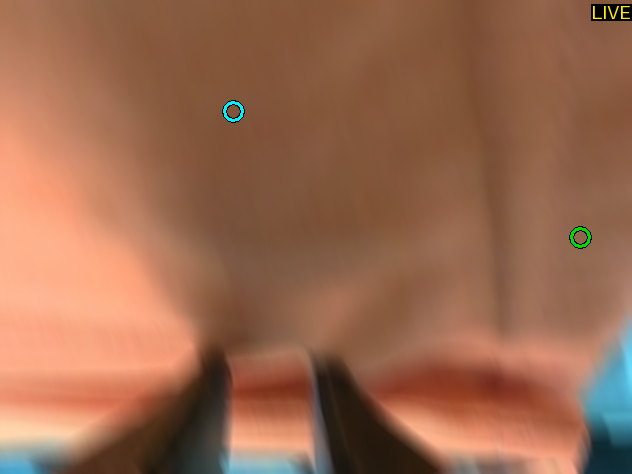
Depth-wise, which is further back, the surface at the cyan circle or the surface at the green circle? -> surface at the green circle
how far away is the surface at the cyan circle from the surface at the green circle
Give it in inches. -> 1.9
